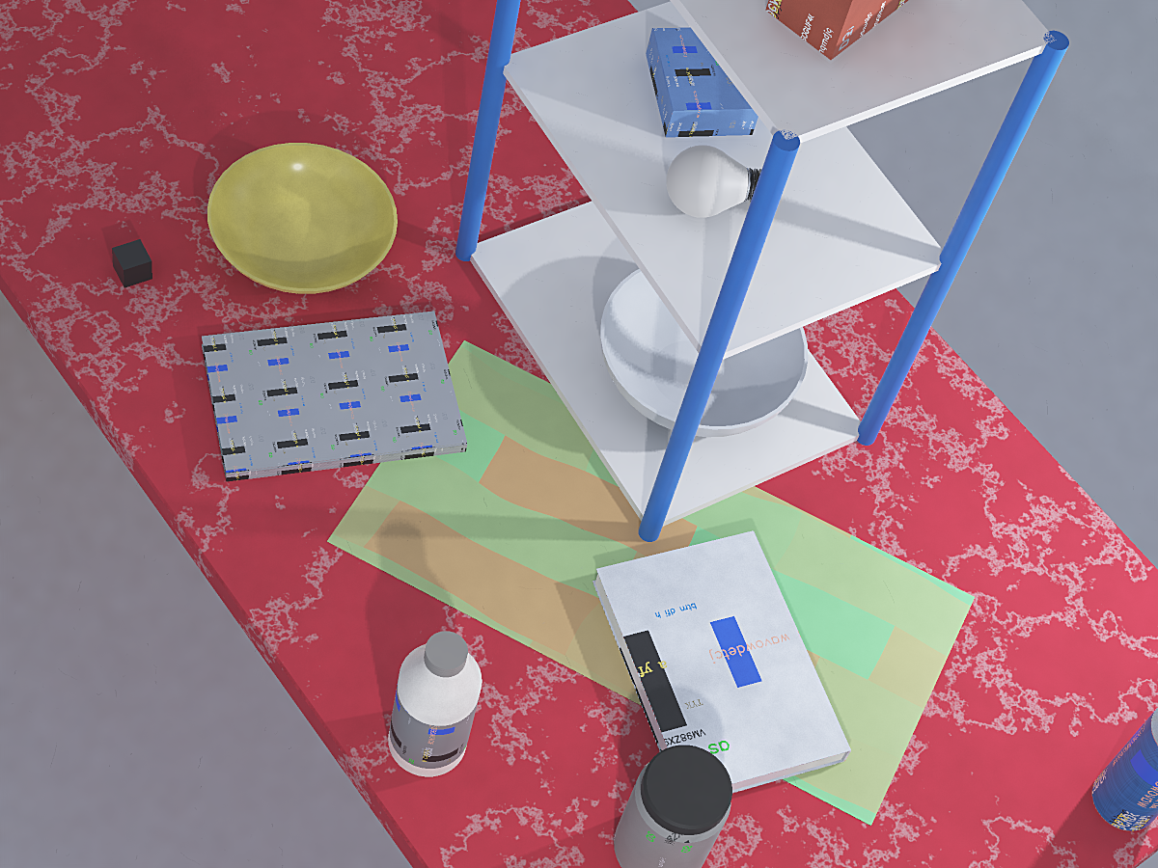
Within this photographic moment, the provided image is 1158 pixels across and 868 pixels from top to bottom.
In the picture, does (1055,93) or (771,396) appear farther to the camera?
(1055,93)

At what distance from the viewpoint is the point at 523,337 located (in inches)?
72.40

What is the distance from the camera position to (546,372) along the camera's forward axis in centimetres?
182.3

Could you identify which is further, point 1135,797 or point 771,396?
point 771,396

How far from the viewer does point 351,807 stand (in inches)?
101.29

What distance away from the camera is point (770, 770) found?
1.634 m

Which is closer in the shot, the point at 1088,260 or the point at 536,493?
the point at 536,493

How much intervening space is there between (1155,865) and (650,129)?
4.770 feet

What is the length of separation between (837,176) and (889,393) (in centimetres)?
20.6

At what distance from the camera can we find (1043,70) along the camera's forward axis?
1446mm

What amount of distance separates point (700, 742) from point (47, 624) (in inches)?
49.31

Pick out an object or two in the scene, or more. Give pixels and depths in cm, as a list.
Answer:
- book (721, 660): 168.0 cm
- bottle (434, 706): 152.1 cm

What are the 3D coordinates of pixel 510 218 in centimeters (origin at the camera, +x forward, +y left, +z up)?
(191.5, 6.2, 19.3)

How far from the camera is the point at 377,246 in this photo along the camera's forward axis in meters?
1.848

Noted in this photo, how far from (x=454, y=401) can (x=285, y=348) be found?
148 mm

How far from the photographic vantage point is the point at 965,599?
1.769 m

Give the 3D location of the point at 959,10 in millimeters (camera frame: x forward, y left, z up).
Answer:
(1435, -255, 284)

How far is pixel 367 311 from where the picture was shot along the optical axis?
6.026 feet
